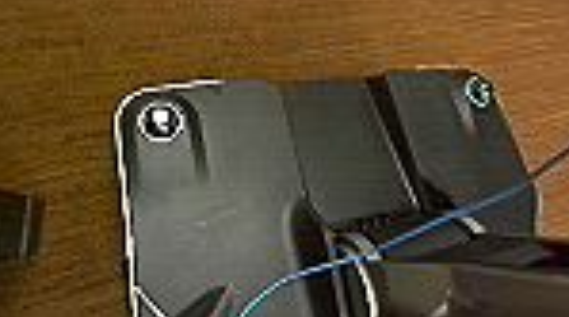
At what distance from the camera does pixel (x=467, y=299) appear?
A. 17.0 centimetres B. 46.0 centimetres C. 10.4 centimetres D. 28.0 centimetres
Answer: D
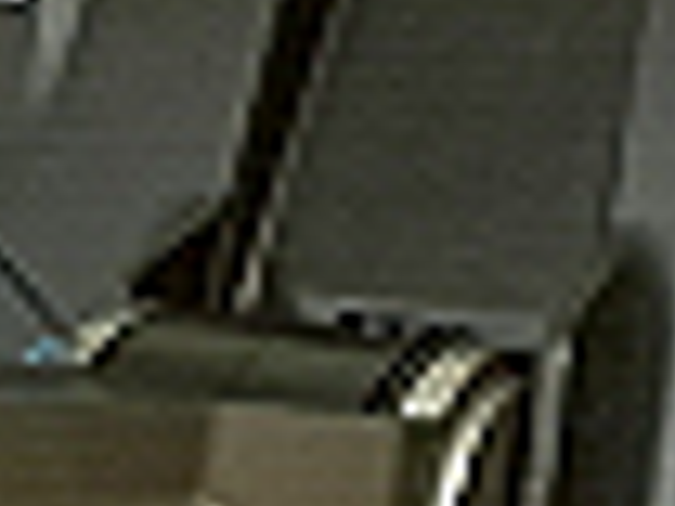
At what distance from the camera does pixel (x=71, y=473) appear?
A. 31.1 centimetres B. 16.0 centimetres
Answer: A
